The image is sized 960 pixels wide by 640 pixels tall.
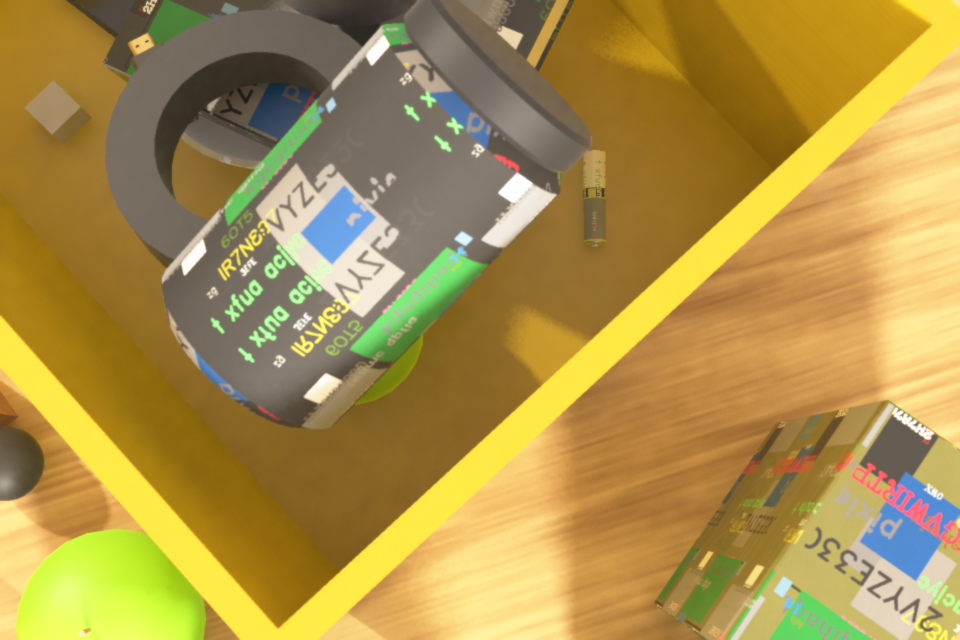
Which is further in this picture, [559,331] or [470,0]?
[559,331]

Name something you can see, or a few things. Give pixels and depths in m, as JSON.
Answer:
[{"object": "battery", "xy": [594, 198], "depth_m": 0.636}, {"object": "jar", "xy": [371, 216], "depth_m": 0.419}]

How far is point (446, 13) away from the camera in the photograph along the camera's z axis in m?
0.416

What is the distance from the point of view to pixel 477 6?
0.560 metres

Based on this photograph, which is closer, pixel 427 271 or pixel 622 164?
pixel 427 271

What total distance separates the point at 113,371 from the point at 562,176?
0.237 m

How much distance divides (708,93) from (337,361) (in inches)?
11.13

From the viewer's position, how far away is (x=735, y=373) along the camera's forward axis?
2.100ft

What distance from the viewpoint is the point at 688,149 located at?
650mm

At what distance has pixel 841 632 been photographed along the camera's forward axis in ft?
1.488

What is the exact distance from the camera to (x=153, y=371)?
2.025ft

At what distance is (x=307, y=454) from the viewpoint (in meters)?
0.632

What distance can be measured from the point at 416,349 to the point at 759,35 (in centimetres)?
19.6

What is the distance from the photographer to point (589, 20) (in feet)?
2.157

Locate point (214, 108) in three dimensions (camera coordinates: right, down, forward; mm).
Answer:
(-113, -90, 577)

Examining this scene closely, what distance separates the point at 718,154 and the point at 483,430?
6.83 inches

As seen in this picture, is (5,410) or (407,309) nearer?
(407,309)

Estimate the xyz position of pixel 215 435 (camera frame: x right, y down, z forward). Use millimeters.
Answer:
(-122, 53, 627)
